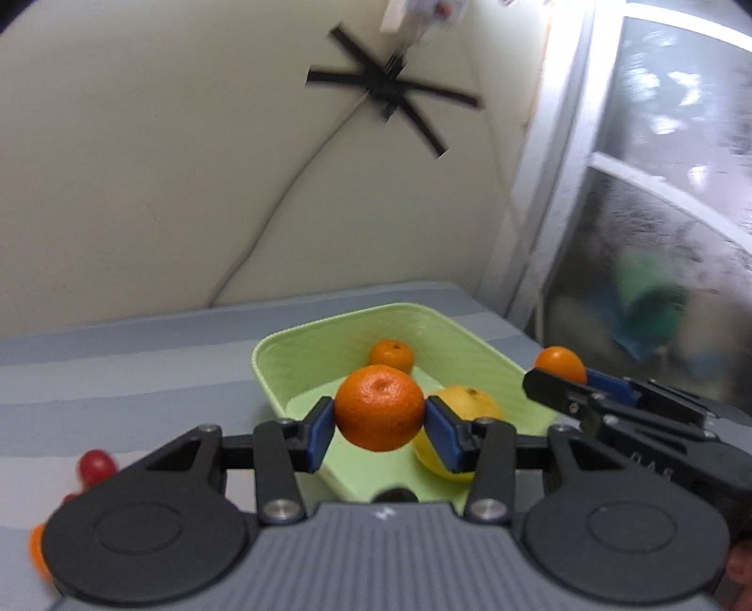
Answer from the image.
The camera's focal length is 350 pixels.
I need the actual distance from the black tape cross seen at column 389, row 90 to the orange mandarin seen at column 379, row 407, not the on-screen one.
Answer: 33.6cm
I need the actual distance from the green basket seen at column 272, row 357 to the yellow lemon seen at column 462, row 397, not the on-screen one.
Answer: 13.3cm
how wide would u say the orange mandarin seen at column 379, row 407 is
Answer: Maybe 3.5cm.
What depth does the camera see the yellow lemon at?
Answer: Around 20.7cm.
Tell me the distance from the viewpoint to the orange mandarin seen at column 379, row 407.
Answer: About 13.1cm.
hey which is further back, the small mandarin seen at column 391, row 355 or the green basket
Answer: The small mandarin is the more distant one.
